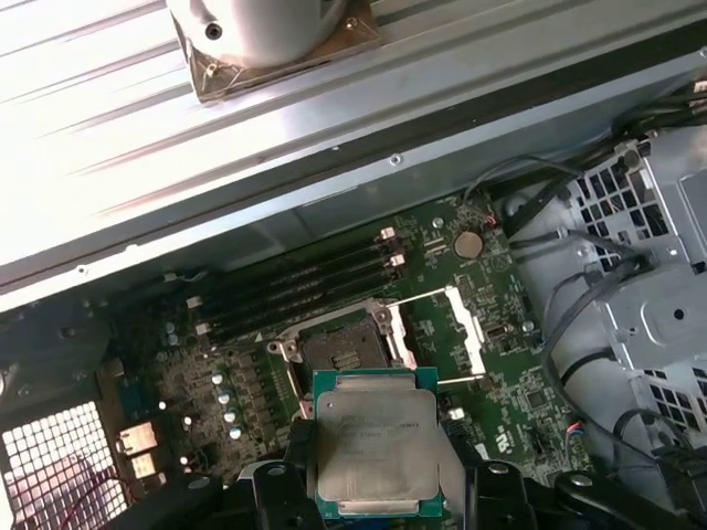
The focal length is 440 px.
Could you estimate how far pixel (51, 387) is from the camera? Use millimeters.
241 millimeters
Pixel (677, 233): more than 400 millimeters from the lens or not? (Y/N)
N
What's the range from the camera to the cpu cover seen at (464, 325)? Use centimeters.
32.3 centimeters
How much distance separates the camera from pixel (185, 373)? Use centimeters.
32.4 centimeters
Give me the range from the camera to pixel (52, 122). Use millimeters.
366 millimeters
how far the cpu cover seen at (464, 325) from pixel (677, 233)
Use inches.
5.6 inches
